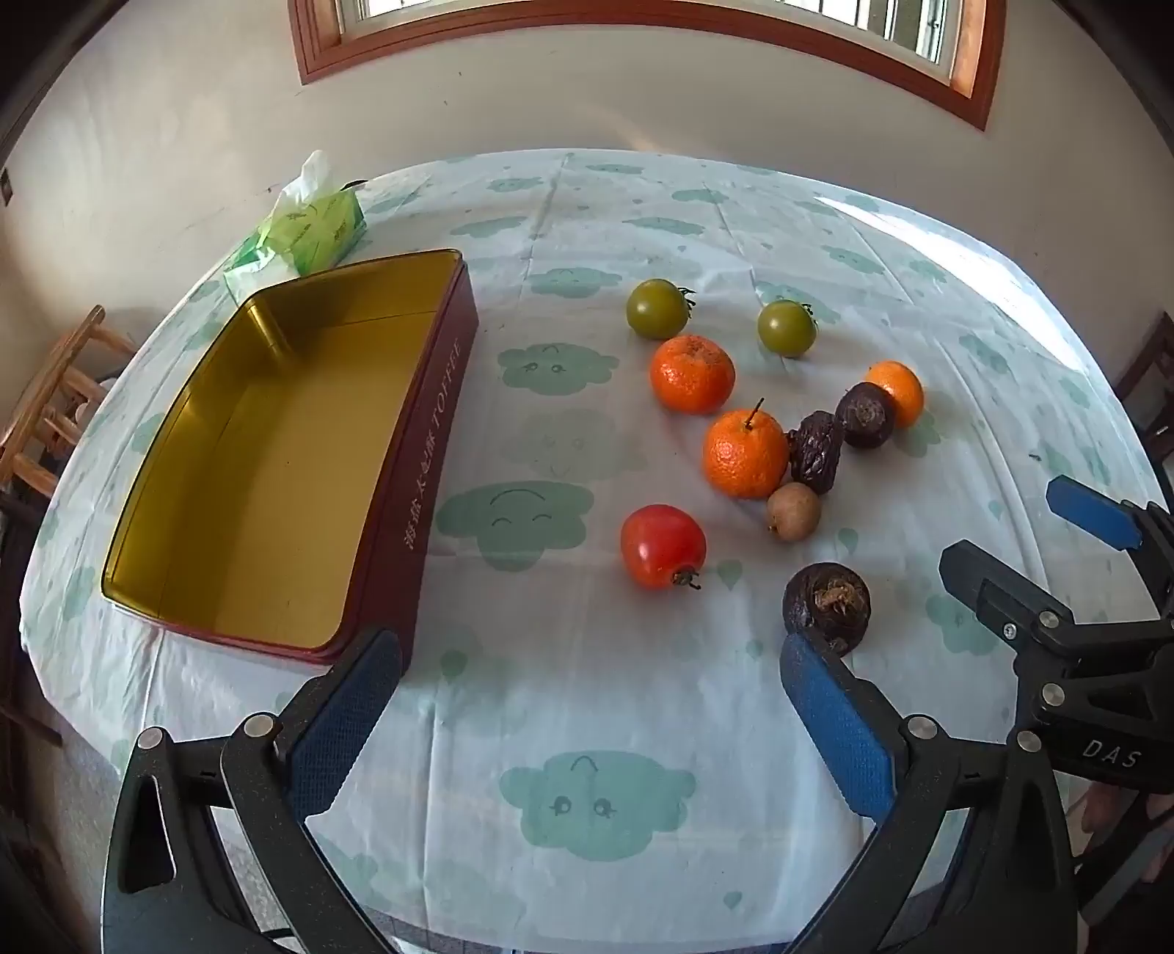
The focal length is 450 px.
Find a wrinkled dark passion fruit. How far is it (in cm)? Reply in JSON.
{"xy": [825, 597], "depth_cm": 14.4}
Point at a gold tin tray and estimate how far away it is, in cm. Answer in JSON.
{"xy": [275, 521], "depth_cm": 20.2}
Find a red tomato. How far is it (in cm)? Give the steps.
Position in the image: (662, 541)
Edges: (621, 545), (706, 545)
Size in the image = 706 − 621 = 85 px
Physical size ≈ 3.2 cm
Distance = focal length × physical size / size in the image = 450 × 3.2 / 85 = 16.9 cm
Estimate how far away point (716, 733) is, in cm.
14.4
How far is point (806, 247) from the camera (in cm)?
33.0
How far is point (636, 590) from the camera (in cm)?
17.6
